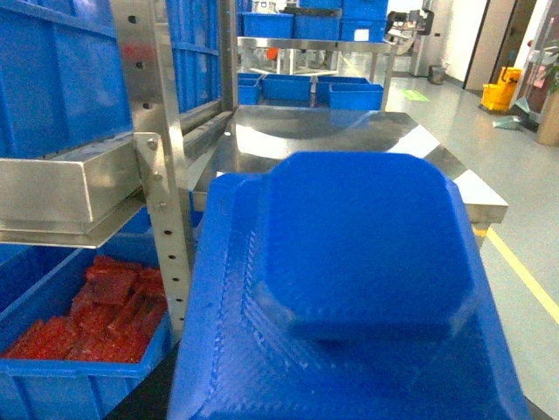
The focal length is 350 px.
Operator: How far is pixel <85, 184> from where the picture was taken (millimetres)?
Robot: 377 mm.
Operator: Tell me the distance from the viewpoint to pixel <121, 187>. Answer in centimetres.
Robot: 45.2 cm.
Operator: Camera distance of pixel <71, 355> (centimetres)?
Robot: 73.5 cm.
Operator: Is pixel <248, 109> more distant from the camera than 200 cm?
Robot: No.
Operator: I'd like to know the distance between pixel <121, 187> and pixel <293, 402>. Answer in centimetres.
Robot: 45.1 cm.
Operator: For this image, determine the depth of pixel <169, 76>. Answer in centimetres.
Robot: 46.0 cm.
